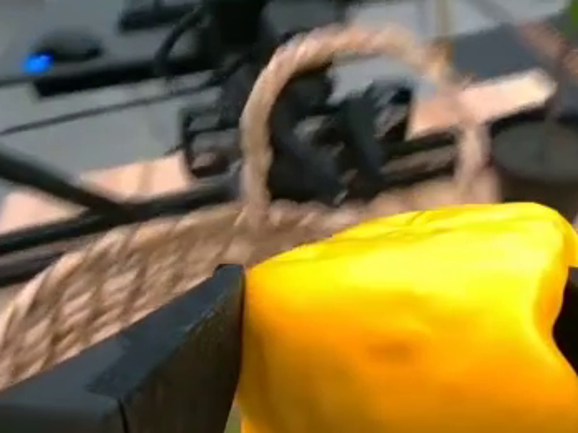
- Depth check: is the spot at pixel (x=563, y=148) in front of the spot at pixel (x=243, y=379) from the camera's point of view? (Y/N)
- N.
- Find the distance between the spot at pixel (x=274, y=312) and the spot at pixel (x=235, y=387). Use inches.
- Approximately 0.6 in.
- The spot at pixel (x=256, y=107) — depth (inches)?
- Approximately 13.9 in.
- what is distance of the spot at pixel (x=303, y=103) to the camera
Use inches.
- Approximately 15.0 in.
- Does the spot at pixel (x=274, y=312) lie beyond 1.9 in of the camera? (Y/N)
- Y.
- How much farther from the viewer is the spot at pixel (x=542, y=113) than the spot at pixel (x=235, y=387) (inches)?
- Approximately 17.4 in.
- Between the spot at pixel (x=243, y=379) and the spot at pixel (x=303, y=103), what's the distance (inches)?
- Approximately 11.8 in.
